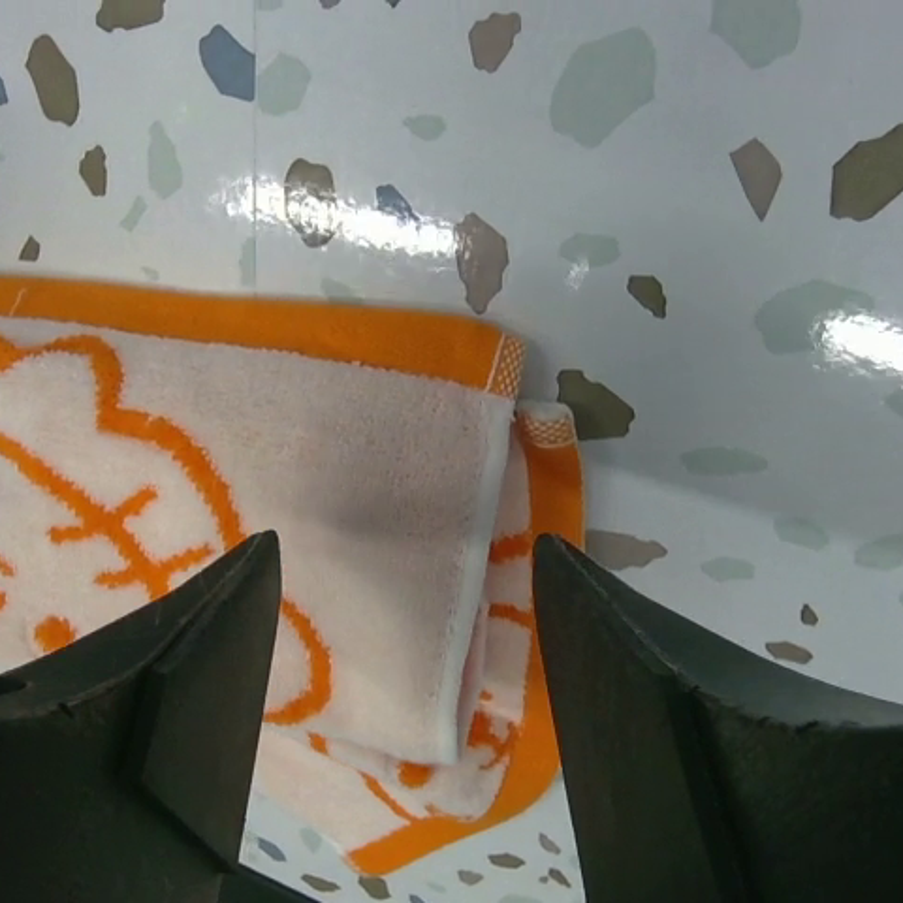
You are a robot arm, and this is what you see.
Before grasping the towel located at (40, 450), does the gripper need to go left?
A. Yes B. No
A. Yes
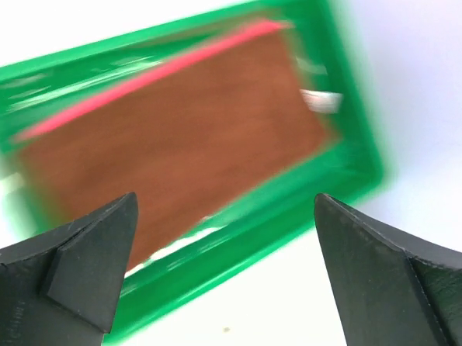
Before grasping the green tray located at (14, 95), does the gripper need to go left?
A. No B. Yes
B. Yes
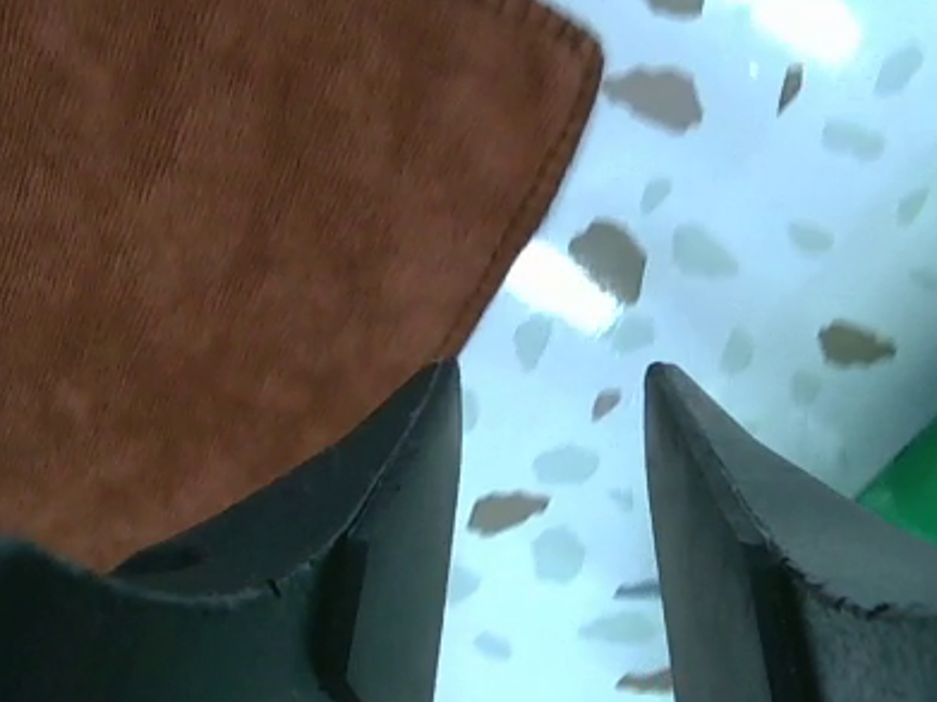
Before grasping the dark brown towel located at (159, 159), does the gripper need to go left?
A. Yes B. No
A. Yes
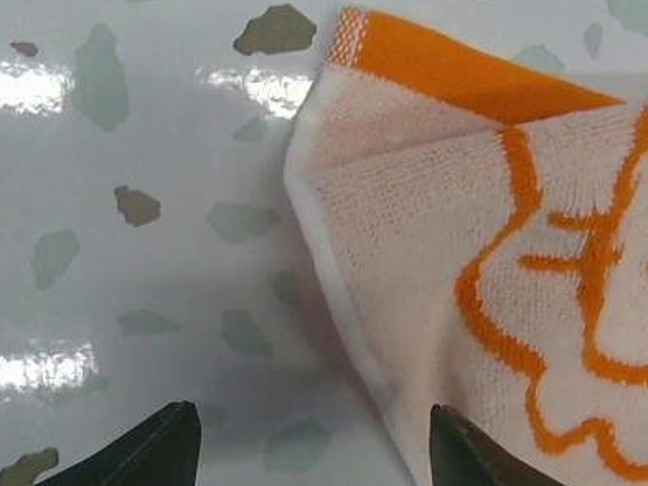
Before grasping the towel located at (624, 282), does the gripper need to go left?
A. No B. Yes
A. No
